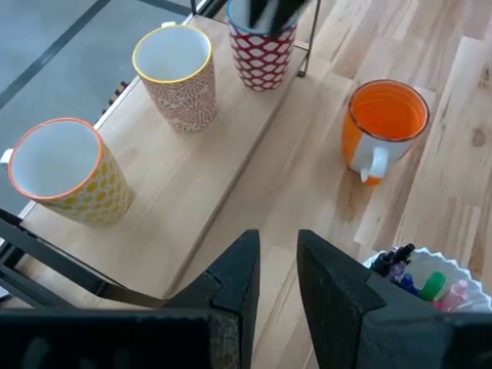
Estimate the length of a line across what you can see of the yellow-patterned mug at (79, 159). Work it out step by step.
Actual span ~ 8.1 cm
Edge pixels: (53, 210), (95, 129)
Span in the image = sqrt((95 - 53)**2 + (210 - 129)**2) = 91 px
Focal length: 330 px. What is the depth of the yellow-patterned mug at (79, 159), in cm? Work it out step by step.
Depth = focal length * actual span / span in the image = 330 * 8.1 / 91 = 29.4 cm
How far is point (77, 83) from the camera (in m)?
1.691
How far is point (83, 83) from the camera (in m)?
1.689
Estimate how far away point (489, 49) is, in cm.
54.0
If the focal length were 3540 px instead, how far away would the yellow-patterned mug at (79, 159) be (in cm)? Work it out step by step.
Depth = focal length * actual span / span in the image = 3540 * 8.1 / 91 = 315.1 cm
